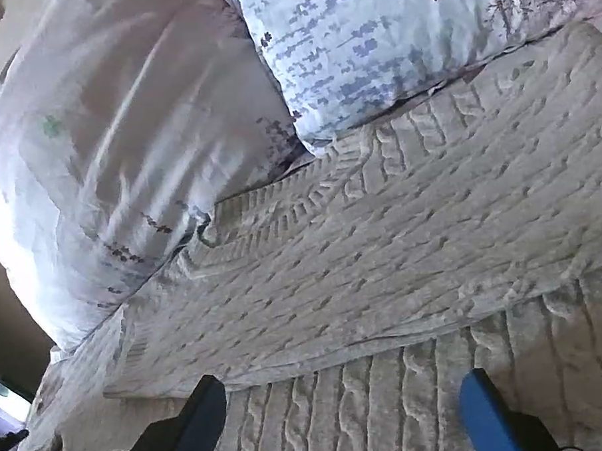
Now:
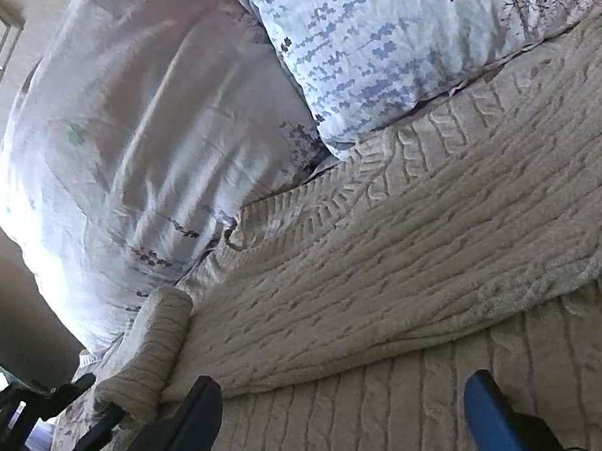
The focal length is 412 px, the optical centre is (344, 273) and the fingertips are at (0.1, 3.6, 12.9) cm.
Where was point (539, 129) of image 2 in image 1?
[520, 130]
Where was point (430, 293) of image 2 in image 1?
[409, 291]
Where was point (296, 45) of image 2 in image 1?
[276, 40]
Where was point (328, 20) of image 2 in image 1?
[310, 16]
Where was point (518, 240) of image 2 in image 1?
[498, 239]
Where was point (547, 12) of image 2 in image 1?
[530, 15]
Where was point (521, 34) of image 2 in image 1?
[503, 36]
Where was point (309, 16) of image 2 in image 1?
[291, 12]
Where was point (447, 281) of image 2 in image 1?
[426, 279]
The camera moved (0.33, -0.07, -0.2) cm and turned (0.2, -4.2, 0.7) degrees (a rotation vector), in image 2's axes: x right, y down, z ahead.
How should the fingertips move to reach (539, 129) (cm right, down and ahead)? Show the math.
Match in image 1: (520, 130)
Lens distortion: too large to triangulate
Depth ≈ 17.1 cm
Right of the camera ≈ 9.3 cm
Down from the camera ≈ -6.9 cm
From the fingertips = (right, down, depth) - fingertips = (9.3, -6.9, 17.1) - (0.1, 3.6, 12.9) = (9.2, -10.5, 4.2) cm
Is that point where the fingertips would close? no
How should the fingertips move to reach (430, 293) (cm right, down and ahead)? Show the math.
Match in image 1: (409, 291)
Lens distortion: too large to triangulate
Depth ≈ 16.4 cm
Right of the camera = (x - centre x) · depth / focal length = (430 - 344) · 16.4 / 412 = 3.4 cm
Down from the camera = (y - centre y) · depth / focal length = (293 - 273) · 16.4 / 412 = 0.8 cm
From the fingertips = (right, down, depth) - fingertips = (3.4, 0.8, 16.4) - (0.1, 3.6, 12.9) = (3.3, -2.8, 3.5) cm
Is that point where the fingertips would close? no
